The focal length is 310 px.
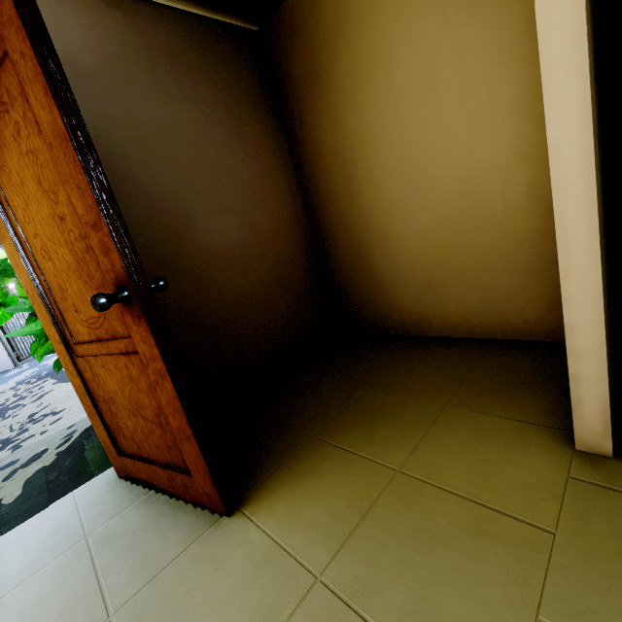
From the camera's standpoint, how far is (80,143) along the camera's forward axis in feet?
3.27

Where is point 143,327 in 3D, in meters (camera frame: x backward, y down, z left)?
(-1.14, 0.06, 0.61)

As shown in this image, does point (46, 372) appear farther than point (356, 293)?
Yes

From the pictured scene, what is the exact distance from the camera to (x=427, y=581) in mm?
892

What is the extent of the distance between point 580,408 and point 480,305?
1.14m

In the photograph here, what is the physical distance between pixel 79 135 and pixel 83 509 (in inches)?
69.9

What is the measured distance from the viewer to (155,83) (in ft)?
6.80

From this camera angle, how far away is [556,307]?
186 cm

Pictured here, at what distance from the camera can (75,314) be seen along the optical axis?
145 cm

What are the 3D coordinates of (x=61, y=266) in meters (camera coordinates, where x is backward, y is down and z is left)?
(-1.35, -0.19, 1.08)

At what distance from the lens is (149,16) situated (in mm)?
2051

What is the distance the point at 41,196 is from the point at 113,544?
1.48m

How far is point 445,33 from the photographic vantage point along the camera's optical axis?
5.79 ft

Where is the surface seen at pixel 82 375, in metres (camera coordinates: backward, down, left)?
(-1.61, 0.33, 1.18)

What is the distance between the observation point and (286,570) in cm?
103

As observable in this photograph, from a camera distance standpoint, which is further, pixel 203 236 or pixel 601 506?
pixel 203 236

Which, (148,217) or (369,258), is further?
(369,258)

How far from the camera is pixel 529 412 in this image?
4.64 ft

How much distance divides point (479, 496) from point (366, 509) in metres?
0.40

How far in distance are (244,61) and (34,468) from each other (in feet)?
11.4

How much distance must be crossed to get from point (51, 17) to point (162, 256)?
137 cm

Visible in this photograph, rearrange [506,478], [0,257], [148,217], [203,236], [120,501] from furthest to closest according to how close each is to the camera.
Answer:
[0,257] → [203,236] → [148,217] → [120,501] → [506,478]

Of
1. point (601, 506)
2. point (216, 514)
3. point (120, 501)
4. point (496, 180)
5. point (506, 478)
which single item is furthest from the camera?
point (496, 180)
